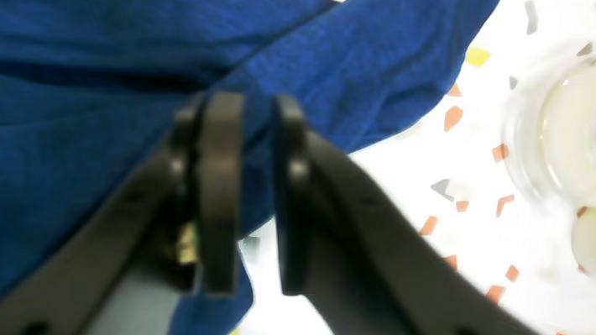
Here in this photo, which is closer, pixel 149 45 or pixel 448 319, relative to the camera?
pixel 448 319

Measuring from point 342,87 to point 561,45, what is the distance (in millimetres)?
112

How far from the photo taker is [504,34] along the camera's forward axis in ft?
0.692

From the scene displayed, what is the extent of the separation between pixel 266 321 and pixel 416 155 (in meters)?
0.096

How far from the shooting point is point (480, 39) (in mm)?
210

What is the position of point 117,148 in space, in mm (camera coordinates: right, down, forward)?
(-66, -7, 163)

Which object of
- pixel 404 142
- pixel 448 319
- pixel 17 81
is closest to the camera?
pixel 448 319

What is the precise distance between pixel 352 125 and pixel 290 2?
5.4 centimetres

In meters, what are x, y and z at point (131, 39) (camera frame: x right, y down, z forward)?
(-0.062, -0.047, 0.165)

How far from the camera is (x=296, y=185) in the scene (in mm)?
91

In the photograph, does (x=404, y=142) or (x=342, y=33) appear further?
(x=404, y=142)

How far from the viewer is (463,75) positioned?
208 millimetres

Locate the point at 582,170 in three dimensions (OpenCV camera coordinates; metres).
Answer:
(0.113, 0.001, 0.197)

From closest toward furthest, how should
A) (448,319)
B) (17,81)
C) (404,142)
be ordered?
1. (448,319)
2. (17,81)
3. (404,142)

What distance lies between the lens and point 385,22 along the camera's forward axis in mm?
169

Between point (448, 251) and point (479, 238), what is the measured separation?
1.5cm

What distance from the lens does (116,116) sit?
164 mm

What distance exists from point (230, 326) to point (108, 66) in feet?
0.372

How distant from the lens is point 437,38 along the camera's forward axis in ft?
0.576

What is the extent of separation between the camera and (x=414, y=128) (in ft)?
0.675

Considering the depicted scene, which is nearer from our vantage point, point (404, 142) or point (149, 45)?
point (149, 45)

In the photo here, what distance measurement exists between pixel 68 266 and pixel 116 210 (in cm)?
1.5

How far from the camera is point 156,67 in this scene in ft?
0.546
